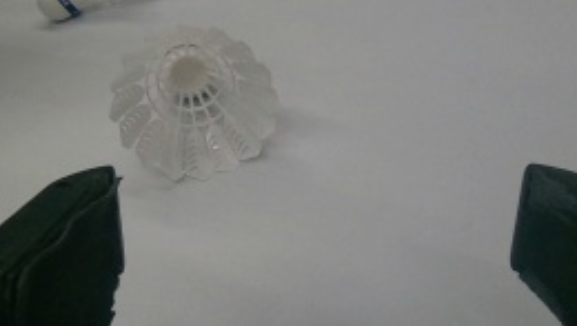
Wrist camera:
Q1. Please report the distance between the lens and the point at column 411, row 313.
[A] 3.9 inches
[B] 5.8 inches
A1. B

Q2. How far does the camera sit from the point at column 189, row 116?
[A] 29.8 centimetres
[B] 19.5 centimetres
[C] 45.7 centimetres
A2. B

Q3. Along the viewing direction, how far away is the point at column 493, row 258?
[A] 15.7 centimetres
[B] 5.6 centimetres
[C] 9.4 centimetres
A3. A

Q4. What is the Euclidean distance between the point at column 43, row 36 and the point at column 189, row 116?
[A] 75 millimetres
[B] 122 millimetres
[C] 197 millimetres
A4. C

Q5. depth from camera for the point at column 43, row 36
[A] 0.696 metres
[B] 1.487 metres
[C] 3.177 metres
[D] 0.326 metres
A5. D

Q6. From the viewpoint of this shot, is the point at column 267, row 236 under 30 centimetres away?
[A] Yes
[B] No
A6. A

